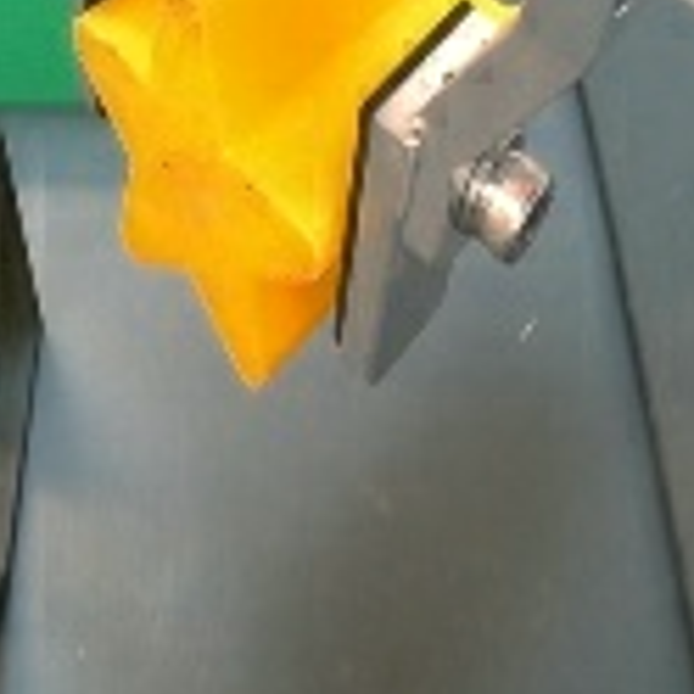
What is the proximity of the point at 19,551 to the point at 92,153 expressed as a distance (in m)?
0.132

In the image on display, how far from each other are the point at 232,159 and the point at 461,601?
0.175 meters

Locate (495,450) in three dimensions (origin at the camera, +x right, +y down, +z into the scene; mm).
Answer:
(48, 26, 300)

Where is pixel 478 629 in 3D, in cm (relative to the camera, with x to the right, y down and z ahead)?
(3.9, 6.4, 27.2)

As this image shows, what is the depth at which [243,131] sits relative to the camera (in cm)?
12.9

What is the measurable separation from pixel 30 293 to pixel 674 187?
226 mm

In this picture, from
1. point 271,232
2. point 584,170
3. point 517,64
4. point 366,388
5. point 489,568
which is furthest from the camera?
point 584,170

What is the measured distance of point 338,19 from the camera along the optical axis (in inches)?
5.53

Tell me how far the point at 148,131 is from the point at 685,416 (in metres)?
0.215

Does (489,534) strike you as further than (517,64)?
Yes

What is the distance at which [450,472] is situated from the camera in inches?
11.61

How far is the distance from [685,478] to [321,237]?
0.649ft

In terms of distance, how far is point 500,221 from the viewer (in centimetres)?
11.1

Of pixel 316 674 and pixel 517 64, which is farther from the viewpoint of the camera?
pixel 316 674

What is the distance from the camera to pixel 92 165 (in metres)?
0.339

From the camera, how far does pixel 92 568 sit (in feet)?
0.869

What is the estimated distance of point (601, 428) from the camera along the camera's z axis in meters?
0.309

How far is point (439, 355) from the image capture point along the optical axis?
316mm

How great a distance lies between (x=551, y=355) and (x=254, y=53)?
8.32 inches

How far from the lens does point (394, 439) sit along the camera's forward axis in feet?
0.978

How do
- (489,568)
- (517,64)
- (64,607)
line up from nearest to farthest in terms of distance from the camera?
(517,64) → (64,607) → (489,568)

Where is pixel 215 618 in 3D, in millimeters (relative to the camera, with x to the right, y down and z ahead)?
(-40, 62, 263)

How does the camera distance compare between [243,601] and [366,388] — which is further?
[366,388]
